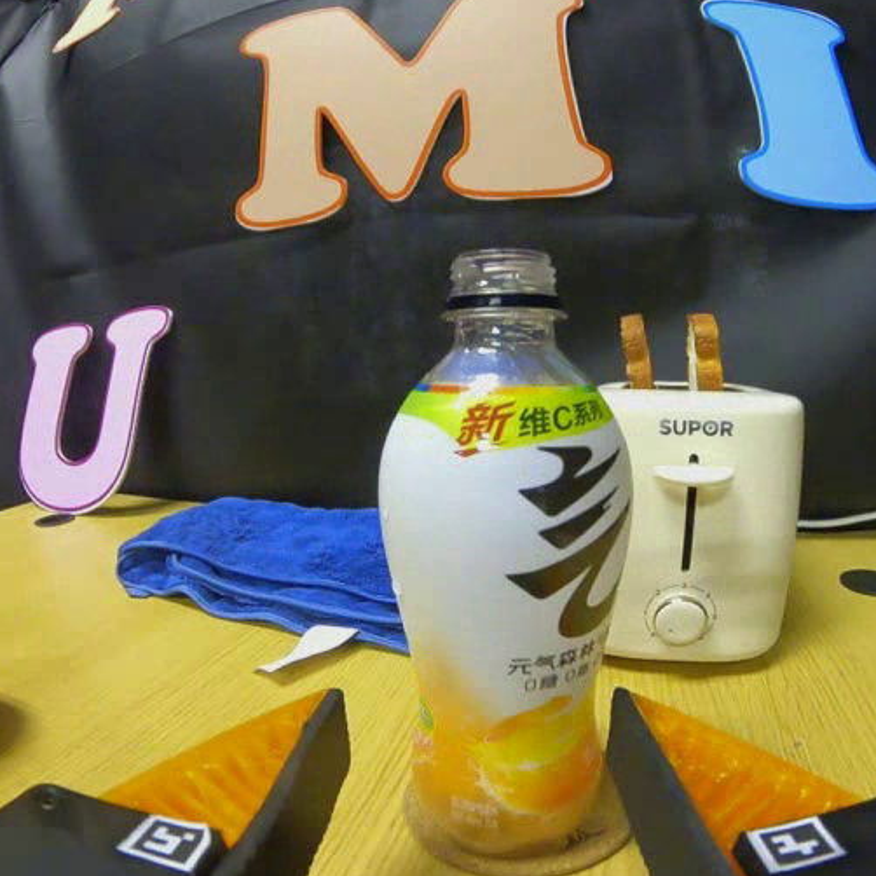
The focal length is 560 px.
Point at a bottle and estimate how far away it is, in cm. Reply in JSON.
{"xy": [499, 456], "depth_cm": 11.6}
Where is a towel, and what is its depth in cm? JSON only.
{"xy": [274, 561], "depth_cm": 41.4}
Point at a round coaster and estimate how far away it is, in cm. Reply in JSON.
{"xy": [601, 836], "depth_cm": 16.3}
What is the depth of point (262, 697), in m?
0.27
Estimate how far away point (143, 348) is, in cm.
62.9
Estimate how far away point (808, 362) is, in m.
0.52
